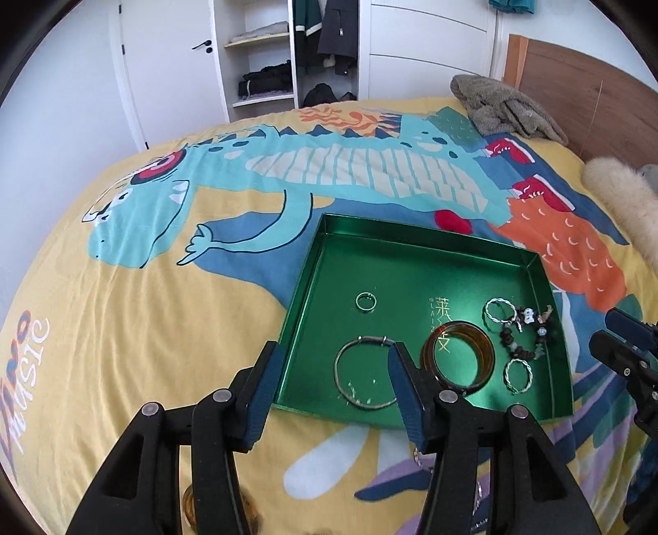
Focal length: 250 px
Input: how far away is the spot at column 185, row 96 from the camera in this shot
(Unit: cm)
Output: Somewhere near 129.8 centimetres.
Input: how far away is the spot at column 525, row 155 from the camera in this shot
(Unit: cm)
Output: Somewhere near 40.6 centimetres.
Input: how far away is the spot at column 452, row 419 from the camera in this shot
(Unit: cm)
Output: Somewhere near 6.1 centimetres.
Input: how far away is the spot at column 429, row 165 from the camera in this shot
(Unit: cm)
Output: Somewhere near 43.8 centimetres.
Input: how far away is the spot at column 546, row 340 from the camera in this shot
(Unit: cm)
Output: Somewhere near 21.5 centimetres.
